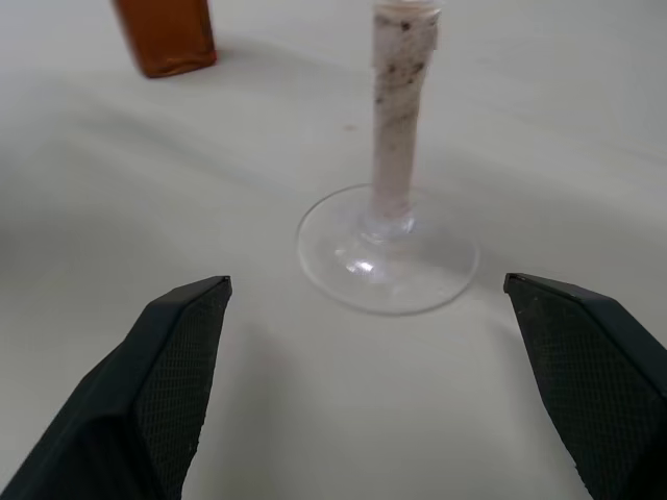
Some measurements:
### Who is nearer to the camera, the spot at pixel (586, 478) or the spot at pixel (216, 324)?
The spot at pixel (586, 478)

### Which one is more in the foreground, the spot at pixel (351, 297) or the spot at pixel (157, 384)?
The spot at pixel (157, 384)

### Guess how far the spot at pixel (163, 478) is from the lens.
About 0.063 m

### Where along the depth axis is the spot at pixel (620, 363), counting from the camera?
About 0.063 m

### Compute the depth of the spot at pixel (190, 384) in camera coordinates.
About 0.074 m

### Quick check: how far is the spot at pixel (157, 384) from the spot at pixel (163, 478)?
About 0.014 m

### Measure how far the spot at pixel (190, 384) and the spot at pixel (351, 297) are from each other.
About 0.083 m

